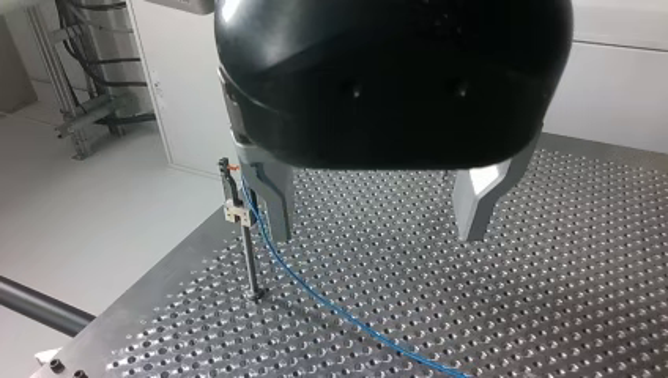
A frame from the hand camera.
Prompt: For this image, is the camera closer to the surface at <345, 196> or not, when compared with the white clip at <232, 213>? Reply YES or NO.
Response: NO

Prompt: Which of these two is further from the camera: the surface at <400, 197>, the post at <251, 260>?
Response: The surface at <400, 197> is further away.

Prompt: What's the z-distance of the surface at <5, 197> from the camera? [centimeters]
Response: Depth: 197.4 cm.

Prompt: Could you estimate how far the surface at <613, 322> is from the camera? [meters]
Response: I'd estimate 0.492 m.

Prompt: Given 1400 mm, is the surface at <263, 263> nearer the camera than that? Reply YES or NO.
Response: YES

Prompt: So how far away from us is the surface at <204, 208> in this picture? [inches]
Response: About 74.6 in from the camera.

